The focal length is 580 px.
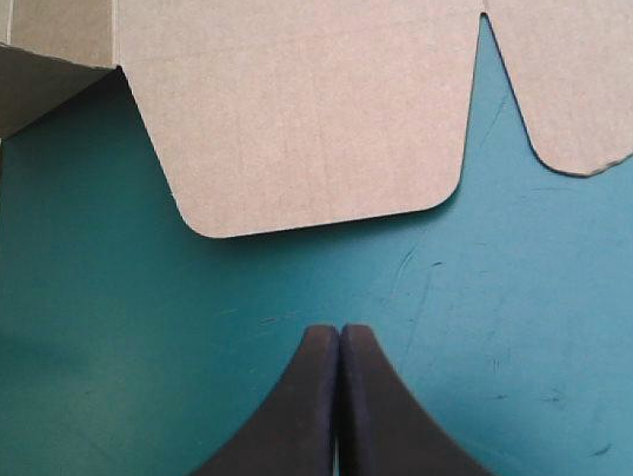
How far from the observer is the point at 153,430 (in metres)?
0.27

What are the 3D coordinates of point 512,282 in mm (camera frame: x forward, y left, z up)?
(243, -82, -18)

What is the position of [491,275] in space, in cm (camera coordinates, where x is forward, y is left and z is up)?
(24.6, -7.4, -1.6)

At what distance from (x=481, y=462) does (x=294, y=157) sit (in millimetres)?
149

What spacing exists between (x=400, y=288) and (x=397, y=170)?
53 millimetres

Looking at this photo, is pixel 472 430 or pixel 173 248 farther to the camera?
pixel 173 248

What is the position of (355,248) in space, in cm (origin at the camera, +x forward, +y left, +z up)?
(26.5, -1.8, -0.5)

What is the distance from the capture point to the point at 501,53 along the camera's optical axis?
0.27 m

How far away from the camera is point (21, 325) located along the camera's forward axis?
30.0 centimetres

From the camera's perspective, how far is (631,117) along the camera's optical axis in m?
0.25

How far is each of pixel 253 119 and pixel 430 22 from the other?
0.329ft

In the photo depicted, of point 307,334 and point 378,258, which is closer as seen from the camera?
point 307,334

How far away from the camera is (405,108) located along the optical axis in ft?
0.89

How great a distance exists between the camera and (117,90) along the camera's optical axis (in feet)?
1.07

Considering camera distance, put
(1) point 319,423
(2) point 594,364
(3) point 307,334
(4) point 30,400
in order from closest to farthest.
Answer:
1. (1) point 319,423
2. (3) point 307,334
3. (2) point 594,364
4. (4) point 30,400

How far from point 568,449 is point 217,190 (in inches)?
7.01

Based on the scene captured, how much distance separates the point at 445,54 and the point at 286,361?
0.16m

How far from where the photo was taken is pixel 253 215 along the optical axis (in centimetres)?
25.9

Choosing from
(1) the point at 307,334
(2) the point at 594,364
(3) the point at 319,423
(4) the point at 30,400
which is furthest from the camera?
(4) the point at 30,400

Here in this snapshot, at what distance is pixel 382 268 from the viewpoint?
25.9 centimetres

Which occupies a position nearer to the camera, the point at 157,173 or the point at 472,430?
the point at 472,430

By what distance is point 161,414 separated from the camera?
10.54 inches

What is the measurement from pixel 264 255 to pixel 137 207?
7.6 centimetres
